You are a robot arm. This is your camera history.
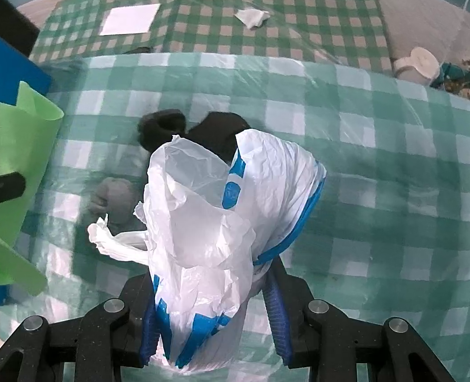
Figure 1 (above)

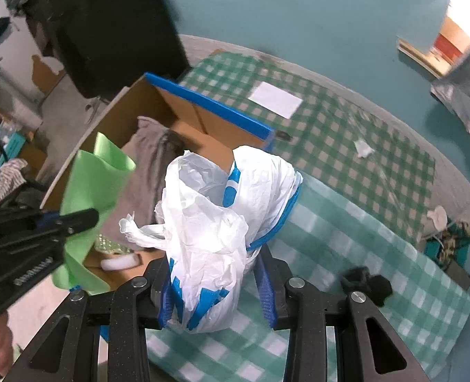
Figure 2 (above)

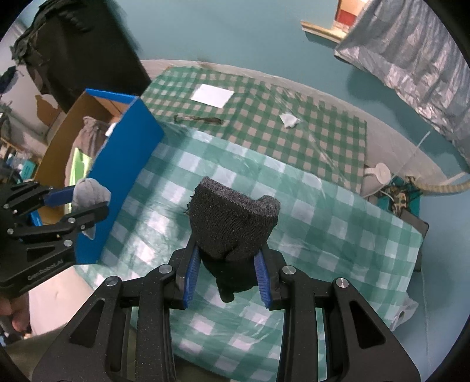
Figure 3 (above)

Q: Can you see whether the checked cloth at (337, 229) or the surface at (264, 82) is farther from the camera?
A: surface at (264, 82)
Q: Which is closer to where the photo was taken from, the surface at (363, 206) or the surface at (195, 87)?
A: surface at (363, 206)
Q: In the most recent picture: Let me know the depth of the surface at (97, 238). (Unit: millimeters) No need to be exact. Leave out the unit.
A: 261
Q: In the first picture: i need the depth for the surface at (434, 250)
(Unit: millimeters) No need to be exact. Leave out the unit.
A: 206
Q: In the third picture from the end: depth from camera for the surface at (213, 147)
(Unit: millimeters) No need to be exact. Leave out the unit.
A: 204
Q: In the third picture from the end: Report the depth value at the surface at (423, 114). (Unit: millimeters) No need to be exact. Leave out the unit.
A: 223
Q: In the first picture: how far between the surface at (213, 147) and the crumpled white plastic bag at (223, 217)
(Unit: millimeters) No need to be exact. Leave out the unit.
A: 128
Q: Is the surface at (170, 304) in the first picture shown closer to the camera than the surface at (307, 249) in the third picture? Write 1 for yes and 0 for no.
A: 1
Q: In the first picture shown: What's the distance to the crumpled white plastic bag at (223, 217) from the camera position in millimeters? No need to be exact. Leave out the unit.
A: 83
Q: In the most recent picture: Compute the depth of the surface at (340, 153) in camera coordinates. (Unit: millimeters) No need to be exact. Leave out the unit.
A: 621
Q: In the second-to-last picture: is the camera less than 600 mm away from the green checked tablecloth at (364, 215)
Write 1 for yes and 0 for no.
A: 1
